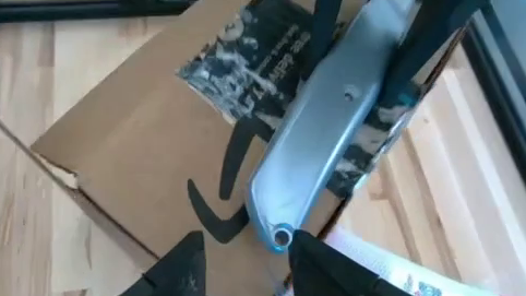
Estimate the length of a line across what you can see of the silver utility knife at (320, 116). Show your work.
Actual span ≈ 2.7 cm
Edges: (295, 101), (352, 135)
Span in the image = √((352 - 295)² + (135 - 101)²) = 66 px
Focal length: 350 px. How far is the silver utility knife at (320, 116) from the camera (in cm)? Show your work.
Depth = focal length × actual span / span in the image = 350 × 2.7 / 66 = 14.3 cm
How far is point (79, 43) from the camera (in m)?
0.498
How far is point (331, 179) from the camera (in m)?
0.147
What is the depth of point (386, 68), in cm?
15.5
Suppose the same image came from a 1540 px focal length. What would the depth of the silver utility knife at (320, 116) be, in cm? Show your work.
Depth = focal length × actual span / span in the image = 1540 × 2.7 / 66 = 63.0 cm
